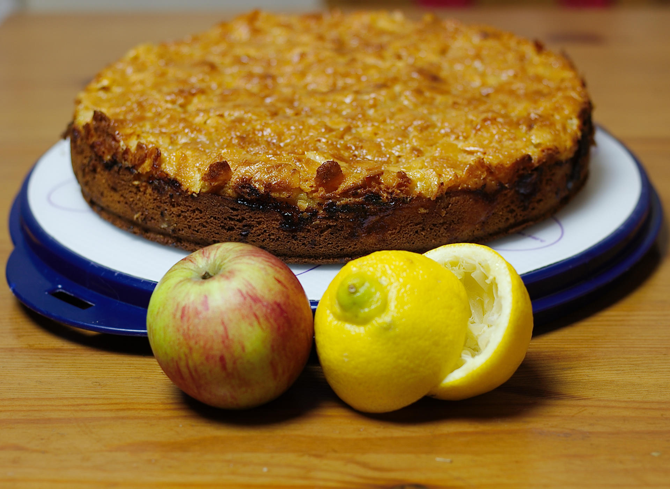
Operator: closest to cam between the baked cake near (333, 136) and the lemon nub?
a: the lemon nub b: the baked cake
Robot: a
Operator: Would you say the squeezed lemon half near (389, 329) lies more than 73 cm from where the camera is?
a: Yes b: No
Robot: b
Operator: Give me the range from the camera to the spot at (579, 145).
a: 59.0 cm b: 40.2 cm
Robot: a
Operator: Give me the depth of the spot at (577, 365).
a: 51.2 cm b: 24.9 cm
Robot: a
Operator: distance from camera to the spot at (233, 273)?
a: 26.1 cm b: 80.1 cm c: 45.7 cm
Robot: c
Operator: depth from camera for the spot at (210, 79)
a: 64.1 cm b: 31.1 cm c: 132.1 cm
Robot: a
